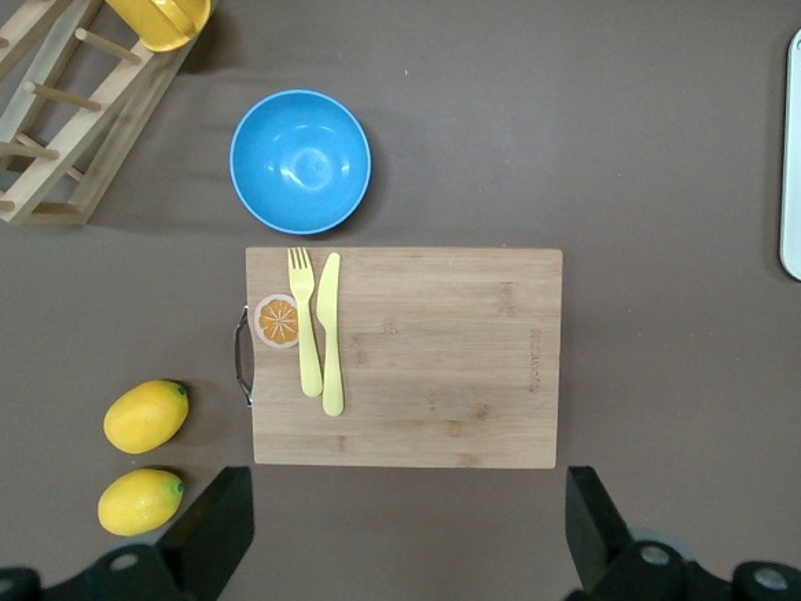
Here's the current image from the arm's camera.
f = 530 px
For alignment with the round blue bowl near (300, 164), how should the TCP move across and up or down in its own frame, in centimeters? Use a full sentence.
The in-plane displacement from the gripper axis to the round blue bowl near (300, 164) amounts to 13.7cm left and 14.3cm up.

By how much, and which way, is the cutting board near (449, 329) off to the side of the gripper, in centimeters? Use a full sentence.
I need to move sideways to line up with the cutting board near (449, 329), and the move is 1.6cm right.

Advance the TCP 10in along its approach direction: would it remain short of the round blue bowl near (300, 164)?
yes

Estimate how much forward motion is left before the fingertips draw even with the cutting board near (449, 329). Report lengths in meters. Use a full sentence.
For the fingertips to be even with the cutting board near (449, 329), the arm must advance 0.391m.

